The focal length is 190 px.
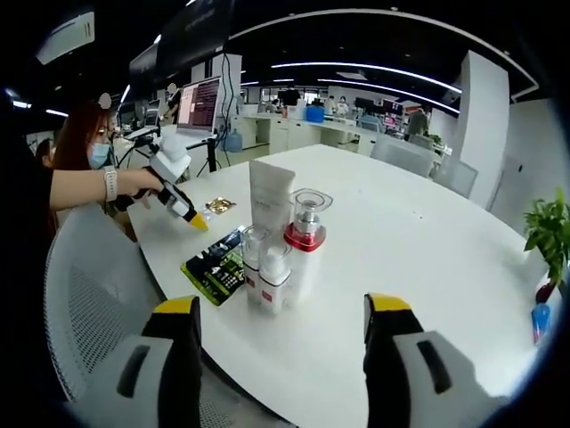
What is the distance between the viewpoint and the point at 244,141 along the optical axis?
11.713 ft

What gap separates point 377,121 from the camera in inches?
111.07

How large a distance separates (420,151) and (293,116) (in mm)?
2307

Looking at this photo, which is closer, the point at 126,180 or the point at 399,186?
the point at 126,180

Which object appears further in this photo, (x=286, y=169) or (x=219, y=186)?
(x=219, y=186)

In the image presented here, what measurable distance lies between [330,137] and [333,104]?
2404 millimetres

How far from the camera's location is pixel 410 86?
3.524m

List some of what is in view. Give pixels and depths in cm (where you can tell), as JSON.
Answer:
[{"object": "gold sachet", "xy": [220, 207], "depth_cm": 46.2}, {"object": "mesh chair", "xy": [99, 295]}, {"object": "tall white tube", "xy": [271, 198], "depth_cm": 19.3}, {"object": "red collar", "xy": [306, 240], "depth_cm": 17.9}]

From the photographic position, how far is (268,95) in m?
4.920

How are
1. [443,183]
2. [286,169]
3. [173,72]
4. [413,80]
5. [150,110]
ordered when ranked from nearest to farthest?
[286,169]
[173,72]
[150,110]
[443,183]
[413,80]

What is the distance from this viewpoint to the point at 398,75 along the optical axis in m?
3.261

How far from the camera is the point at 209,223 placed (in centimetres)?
40.0

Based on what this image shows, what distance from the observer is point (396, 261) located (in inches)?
12.62

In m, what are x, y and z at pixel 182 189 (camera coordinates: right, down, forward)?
(-0.325, -0.077, 0.539)

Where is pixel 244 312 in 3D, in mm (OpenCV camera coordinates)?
(-54, 138, 232)

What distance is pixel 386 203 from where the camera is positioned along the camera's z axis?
1.727ft

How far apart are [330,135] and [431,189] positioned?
2699 millimetres

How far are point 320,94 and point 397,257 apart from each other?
5998mm
